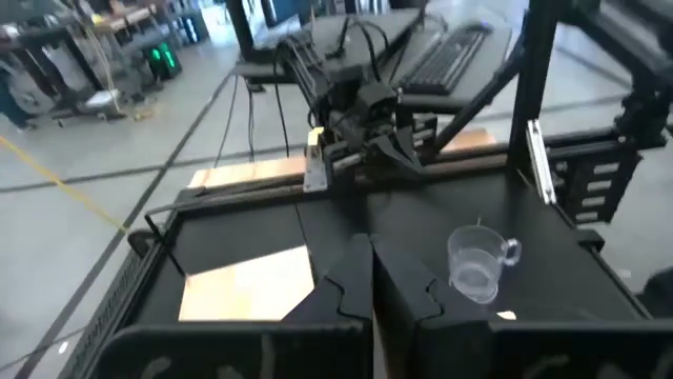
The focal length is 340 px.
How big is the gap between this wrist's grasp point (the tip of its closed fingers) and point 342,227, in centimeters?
53.6

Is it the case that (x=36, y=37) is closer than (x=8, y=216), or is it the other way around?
(x=8, y=216)

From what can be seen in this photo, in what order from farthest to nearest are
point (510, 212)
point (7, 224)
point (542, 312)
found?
1. point (7, 224)
2. point (510, 212)
3. point (542, 312)

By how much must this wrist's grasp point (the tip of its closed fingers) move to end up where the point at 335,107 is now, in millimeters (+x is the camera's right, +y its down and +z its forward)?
(-15, -150, 415)

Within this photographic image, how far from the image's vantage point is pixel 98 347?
0.51m

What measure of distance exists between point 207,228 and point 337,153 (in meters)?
0.39

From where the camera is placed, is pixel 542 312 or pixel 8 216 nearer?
pixel 542 312

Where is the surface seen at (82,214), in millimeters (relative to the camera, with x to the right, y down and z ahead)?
(-1868, 155, 2453)

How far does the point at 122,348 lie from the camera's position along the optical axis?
35mm

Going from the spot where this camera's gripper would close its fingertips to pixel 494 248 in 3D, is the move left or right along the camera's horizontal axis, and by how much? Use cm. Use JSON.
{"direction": "right", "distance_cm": 20.3}

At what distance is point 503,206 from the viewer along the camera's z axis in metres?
0.62

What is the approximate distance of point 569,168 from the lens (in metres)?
0.71

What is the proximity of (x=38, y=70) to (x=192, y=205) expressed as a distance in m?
4.52

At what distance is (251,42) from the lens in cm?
106.7

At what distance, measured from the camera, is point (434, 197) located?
0.67 m

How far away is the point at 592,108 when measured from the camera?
8.133 feet

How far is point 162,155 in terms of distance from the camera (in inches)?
118.29

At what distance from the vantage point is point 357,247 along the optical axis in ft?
0.31

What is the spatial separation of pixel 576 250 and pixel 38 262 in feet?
9.01

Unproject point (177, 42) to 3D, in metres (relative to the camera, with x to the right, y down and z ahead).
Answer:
(-2.517, -2.334, 5.249)

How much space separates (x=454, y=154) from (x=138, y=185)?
2643 millimetres

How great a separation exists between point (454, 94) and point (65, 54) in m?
4.95

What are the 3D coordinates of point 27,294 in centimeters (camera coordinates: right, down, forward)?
(-173.3, 56.3, 187.7)

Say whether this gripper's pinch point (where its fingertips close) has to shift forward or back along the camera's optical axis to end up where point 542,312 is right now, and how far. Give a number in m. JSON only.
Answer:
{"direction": "forward", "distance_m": 0.342}

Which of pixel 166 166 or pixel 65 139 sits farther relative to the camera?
pixel 65 139

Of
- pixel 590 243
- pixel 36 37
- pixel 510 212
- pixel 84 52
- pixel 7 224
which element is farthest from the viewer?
pixel 84 52

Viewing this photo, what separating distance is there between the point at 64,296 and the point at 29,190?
5.510 feet
